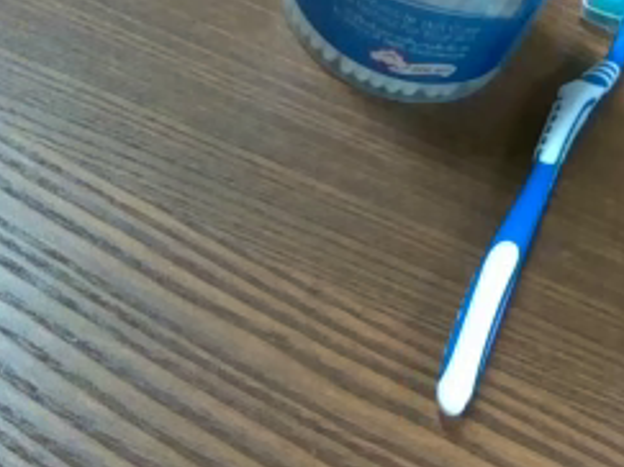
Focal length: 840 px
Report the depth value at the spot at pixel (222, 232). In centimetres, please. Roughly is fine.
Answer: About 22 centimetres.
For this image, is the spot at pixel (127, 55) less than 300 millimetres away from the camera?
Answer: Yes.
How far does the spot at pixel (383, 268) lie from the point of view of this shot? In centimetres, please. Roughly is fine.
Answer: About 22 centimetres.
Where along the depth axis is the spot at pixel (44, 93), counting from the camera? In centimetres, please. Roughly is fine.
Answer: About 22 centimetres.
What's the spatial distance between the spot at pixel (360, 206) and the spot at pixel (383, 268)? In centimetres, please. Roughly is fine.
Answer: About 2 centimetres.
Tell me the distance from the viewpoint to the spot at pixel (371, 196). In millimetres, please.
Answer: About 230 millimetres.
